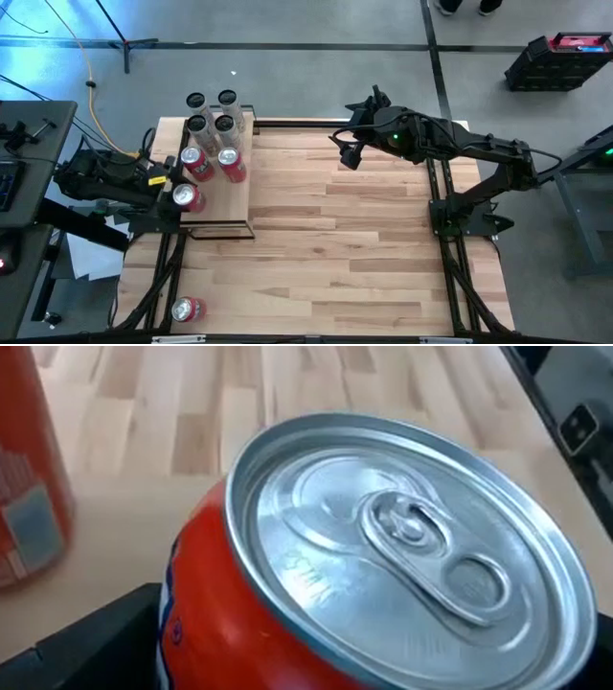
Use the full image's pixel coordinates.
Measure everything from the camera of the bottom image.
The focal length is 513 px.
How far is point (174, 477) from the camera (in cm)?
25.9
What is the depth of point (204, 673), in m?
0.074
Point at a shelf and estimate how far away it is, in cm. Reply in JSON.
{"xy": [119, 451], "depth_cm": 46.6}
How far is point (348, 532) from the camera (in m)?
0.082
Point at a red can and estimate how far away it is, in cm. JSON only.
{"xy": [370, 622], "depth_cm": 7.1}
